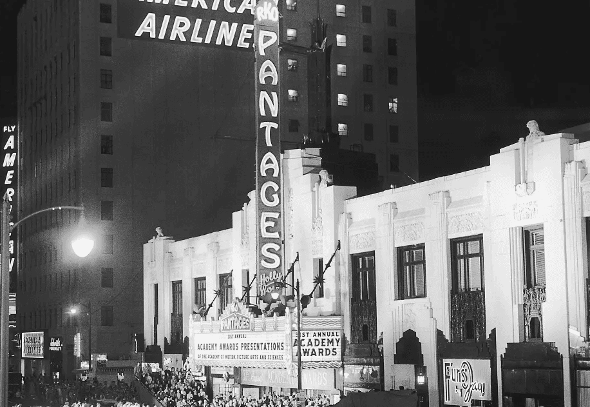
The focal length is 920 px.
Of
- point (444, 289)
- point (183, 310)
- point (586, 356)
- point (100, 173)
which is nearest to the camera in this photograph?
point (586, 356)

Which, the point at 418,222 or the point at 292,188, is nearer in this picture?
the point at 418,222

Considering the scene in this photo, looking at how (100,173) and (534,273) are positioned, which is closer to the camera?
(534,273)

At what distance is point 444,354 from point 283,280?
10580 millimetres

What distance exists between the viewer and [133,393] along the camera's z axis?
52.4 metres

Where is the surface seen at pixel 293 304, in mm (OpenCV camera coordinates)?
(-83, 4993, 45544)

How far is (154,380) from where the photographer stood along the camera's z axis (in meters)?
58.6

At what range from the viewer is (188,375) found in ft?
188

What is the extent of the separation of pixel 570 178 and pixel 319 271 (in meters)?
16.8

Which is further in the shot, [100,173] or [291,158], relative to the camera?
[100,173]

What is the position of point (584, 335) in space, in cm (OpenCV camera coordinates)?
(1031, 470, 3322)

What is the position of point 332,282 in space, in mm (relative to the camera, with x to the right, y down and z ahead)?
(1888, 3956, 46249)

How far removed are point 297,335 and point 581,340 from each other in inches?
571

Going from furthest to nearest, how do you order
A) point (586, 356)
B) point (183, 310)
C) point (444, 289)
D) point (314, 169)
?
point (183, 310), point (314, 169), point (444, 289), point (586, 356)

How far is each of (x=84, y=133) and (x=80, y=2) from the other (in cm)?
1121

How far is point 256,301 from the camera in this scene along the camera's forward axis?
165 feet

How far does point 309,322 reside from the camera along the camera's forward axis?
149 feet

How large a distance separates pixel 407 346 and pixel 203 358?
55.1 feet

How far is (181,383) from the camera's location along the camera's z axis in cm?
5562

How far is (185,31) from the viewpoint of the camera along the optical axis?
79971 mm

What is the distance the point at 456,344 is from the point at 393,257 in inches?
223

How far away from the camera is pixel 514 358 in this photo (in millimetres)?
35165

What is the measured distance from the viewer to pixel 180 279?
208 feet
